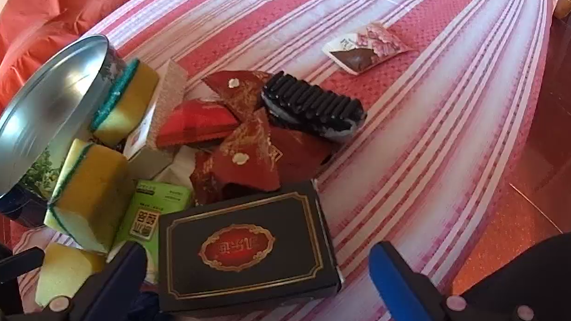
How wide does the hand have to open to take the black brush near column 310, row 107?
3.2 cm
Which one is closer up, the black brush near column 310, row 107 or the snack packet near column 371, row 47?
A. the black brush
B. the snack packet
A
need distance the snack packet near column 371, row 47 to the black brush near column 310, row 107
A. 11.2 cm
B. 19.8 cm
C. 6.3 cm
A
